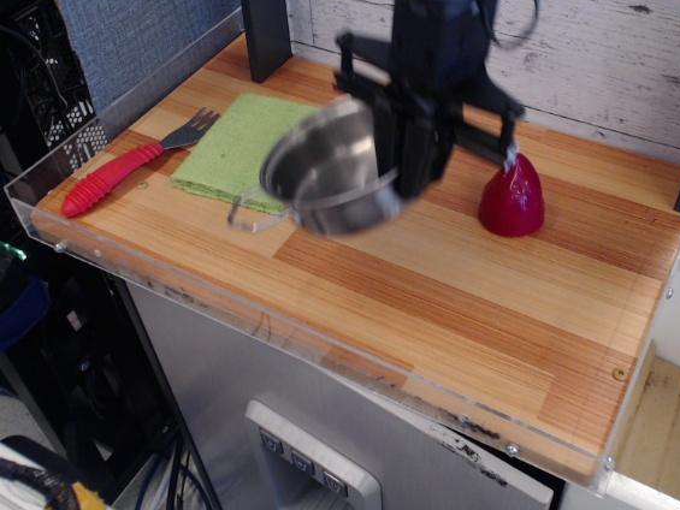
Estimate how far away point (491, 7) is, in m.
0.335
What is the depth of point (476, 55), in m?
0.344
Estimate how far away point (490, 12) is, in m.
0.336
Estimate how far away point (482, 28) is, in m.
0.336
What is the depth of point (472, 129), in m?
0.332
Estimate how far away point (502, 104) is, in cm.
31.6
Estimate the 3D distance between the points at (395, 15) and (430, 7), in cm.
1.9
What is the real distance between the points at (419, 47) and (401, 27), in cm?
1.2
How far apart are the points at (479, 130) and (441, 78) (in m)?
0.030
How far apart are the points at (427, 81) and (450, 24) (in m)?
0.027
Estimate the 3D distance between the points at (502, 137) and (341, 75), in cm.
9.0
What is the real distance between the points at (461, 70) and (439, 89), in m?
0.022
